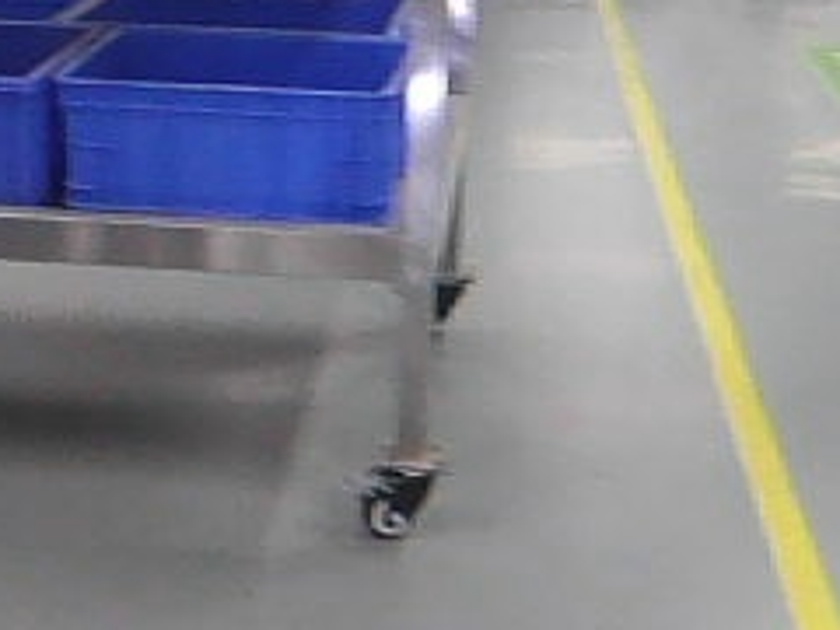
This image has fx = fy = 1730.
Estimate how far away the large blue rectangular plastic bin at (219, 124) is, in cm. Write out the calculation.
Real size: about 40.1 cm
Opposite edges: (63, 119), (399, 130)
Size in pixels = sqrt((399 - 63)^2 + (130 - 119)^2) = 336 px
Depth = focal length * real size / size in pixels = 1730 * 40.1 / 336 = 206.5 cm
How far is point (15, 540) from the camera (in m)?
2.163
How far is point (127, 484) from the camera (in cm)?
231.0
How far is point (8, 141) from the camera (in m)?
2.079
